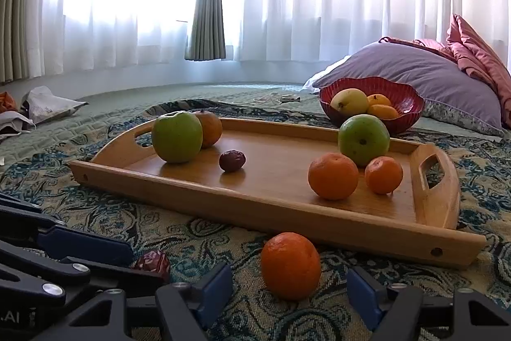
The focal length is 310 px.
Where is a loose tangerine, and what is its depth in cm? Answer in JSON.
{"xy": [291, 266], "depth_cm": 14.4}
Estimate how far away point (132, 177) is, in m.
0.23
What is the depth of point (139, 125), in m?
0.35
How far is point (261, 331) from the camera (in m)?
0.13
